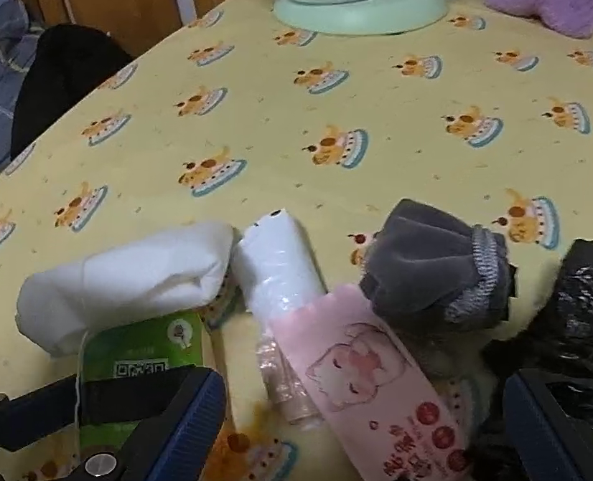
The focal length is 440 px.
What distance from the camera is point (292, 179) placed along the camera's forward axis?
0.796 feet

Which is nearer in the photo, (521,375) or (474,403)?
(521,375)

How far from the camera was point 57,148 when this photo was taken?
0.982ft

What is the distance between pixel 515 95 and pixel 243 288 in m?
0.232

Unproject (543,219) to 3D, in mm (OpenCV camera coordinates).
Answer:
(127, -12, 204)

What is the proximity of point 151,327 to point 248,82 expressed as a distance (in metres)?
0.217

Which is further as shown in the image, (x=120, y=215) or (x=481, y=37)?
(x=481, y=37)

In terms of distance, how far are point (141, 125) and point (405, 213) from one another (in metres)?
0.213

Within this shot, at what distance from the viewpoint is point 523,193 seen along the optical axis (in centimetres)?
21.7

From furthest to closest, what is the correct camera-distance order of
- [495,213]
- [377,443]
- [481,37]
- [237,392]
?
[481,37] → [495,213] → [237,392] → [377,443]

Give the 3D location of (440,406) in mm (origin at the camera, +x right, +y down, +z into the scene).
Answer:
(50, 59, 144)

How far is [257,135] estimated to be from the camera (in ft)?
0.894

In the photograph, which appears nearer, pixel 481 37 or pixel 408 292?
pixel 408 292

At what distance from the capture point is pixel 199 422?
0.097 m

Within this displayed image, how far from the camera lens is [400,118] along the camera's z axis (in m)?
0.267

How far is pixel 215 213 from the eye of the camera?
0.233 m

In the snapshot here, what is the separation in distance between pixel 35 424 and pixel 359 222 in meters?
0.174

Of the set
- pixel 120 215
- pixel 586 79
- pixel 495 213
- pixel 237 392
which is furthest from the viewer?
pixel 586 79

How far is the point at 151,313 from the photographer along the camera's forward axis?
15.3 centimetres

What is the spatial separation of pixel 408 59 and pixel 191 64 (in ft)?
0.587

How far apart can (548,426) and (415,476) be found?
70 millimetres

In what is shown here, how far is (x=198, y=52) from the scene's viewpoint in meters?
0.363

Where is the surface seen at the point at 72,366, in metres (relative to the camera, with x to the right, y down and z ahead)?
(-0.109, 0.058, 0.186)
